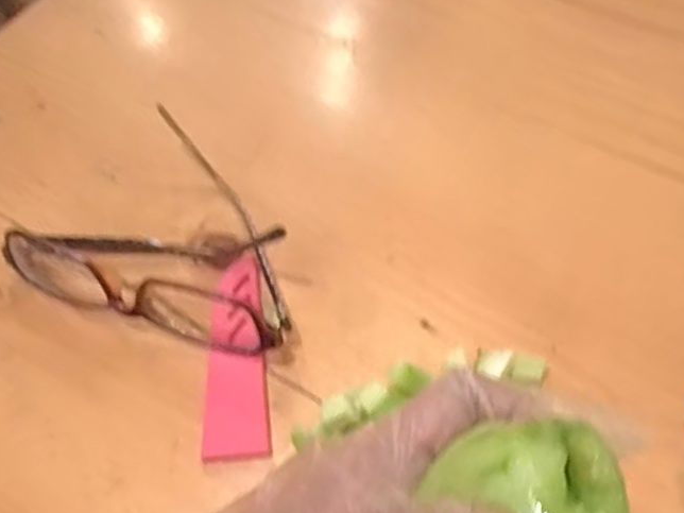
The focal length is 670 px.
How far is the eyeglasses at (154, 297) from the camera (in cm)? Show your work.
Edges: (4, 236), (290, 326)
Actual size ≈ 13.1 cm
Size in the image = sqrt((290 - 4)^2 + (326 - 236)^2) = 300 px
Distance from the camera = focal length * actual size / size in the image = 670 * 13.1 / 300 = 29.3 cm
